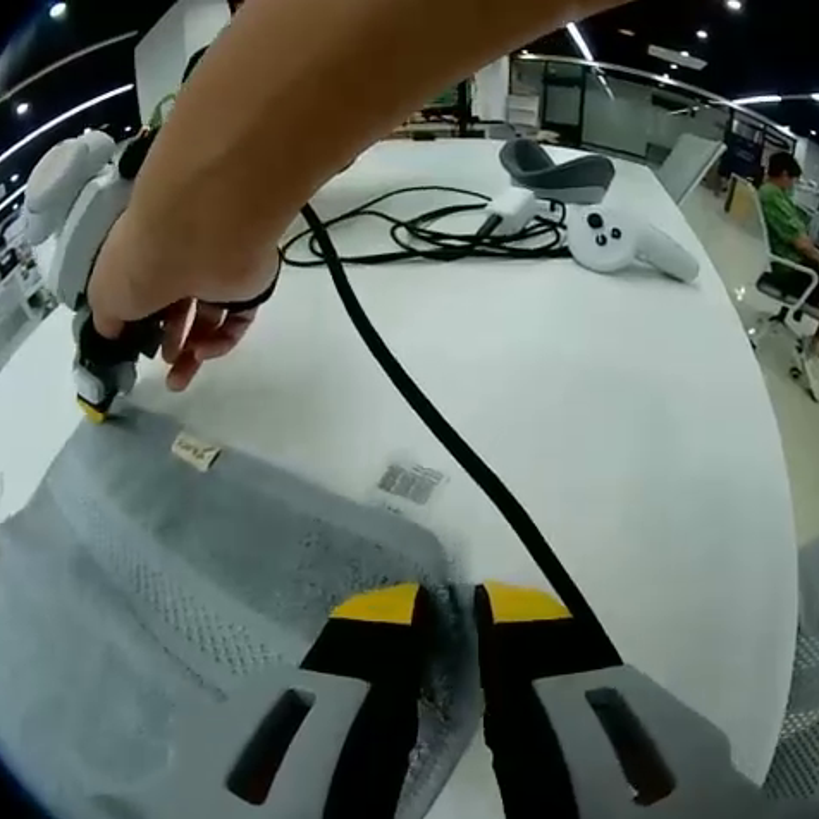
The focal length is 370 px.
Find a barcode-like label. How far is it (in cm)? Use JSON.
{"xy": [412, 484], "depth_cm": 15.5}
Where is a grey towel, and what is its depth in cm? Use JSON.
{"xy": [186, 601], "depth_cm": 9.9}
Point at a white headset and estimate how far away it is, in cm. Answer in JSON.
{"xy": [549, 171], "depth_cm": 36.7}
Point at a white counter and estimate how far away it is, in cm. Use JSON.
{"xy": [616, 413], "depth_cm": 18.2}
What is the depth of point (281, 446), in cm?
16.7
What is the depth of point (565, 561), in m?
0.13
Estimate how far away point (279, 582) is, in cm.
11.1
